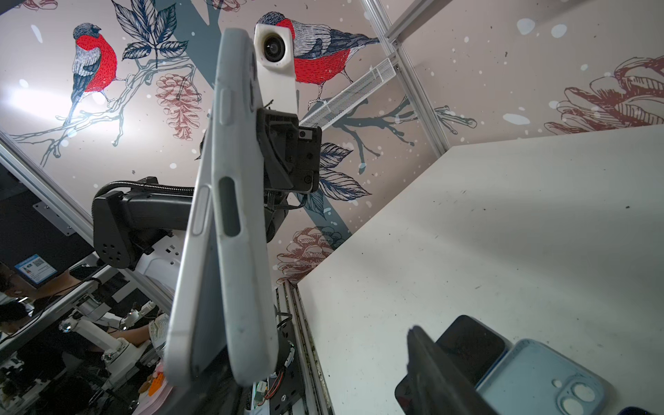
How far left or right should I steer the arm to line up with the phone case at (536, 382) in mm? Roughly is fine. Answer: right by 219 mm
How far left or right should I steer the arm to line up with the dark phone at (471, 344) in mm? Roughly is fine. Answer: right by 186 mm
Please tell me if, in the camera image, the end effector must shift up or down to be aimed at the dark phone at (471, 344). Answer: down
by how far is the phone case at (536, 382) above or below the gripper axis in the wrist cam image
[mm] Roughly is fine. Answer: down by 181 mm
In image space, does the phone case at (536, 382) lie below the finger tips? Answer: yes
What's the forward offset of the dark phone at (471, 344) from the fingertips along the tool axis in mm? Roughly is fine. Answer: 130 mm
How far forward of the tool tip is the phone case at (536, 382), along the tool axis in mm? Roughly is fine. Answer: 76 mm
